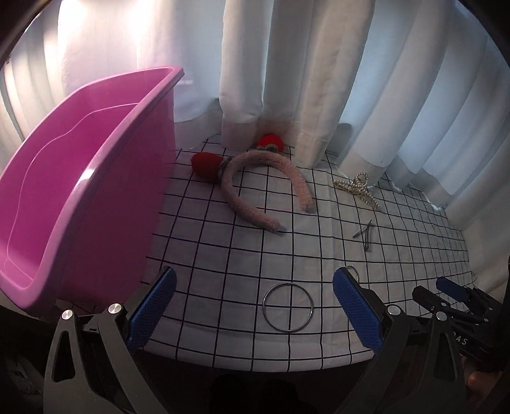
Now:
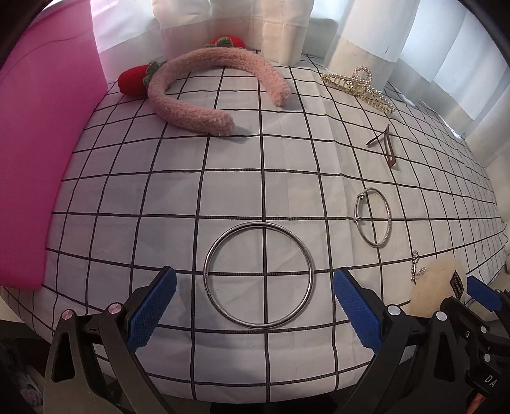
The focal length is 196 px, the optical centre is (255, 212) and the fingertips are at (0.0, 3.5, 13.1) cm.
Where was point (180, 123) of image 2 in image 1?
[247, 218]
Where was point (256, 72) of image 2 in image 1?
[291, 178]
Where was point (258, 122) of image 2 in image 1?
[291, 222]
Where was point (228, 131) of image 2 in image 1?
[276, 230]
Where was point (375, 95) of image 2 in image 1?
[366, 197]
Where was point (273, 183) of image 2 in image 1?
[297, 263]
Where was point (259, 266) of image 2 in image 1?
[288, 303]
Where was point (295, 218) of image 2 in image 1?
[306, 281]
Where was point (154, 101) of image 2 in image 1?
[230, 198]
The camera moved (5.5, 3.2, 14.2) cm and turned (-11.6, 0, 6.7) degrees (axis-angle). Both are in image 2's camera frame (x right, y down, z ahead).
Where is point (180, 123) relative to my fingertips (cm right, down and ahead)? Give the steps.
Match in image 1: (247, 218)
Lens distortion: too large to triangulate
Depth ~ 15.7 cm
Right of the camera ~ -6.8 cm
Down from the camera ~ -8.2 cm
From the fingertips = (right, down, depth) - fingertips = (-6.8, -8.2, 15.7) - (0.0, 3.5, 13.1) = (-6.8, -11.7, 2.6) cm
Would closing now pinch that exact spot? no
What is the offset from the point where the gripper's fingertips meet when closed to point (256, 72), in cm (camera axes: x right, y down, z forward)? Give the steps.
Match in image 1: (291, 178)
Lens distortion: too large to triangulate
Depth ~ 19.9 cm
Right of the camera ~ 0.2 cm
Down from the camera ~ -17.6 cm
From the fingertips = (right, down, depth) - fingertips = (0.2, -17.6, 19.9) - (0.0, 3.5, 13.1) = (0.2, -21.1, 6.8) cm
Would closing now pinch that exact spot? no
